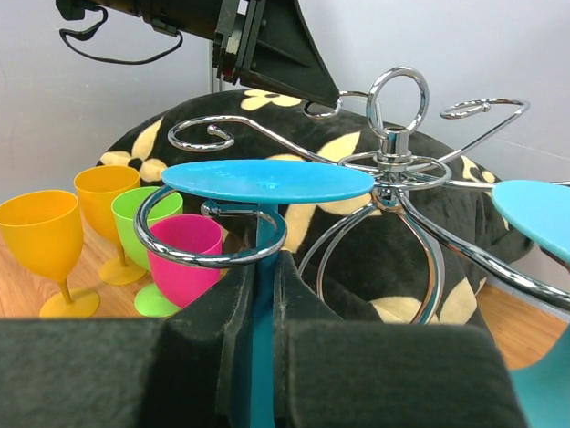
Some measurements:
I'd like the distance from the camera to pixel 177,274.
0.364 m, roughly.
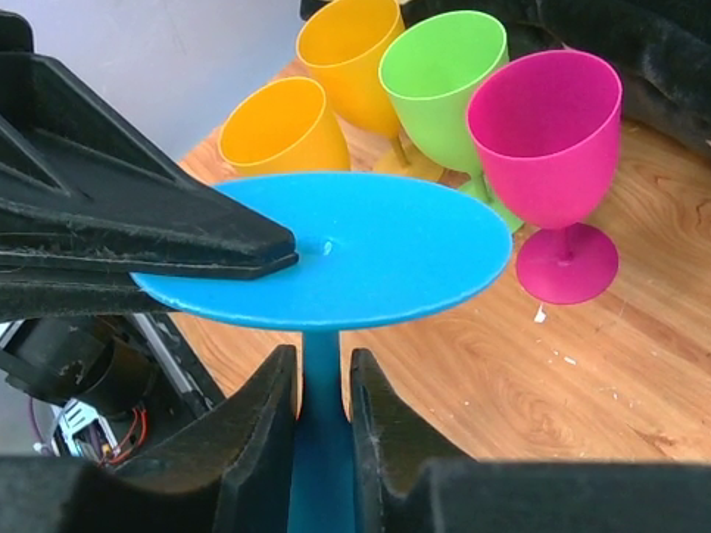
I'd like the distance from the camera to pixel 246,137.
0.433 m, roughly.
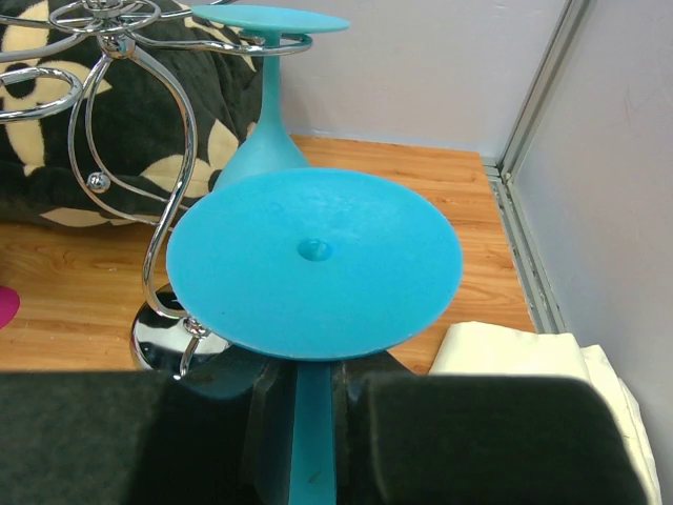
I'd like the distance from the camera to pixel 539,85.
0.650 m, roughly.
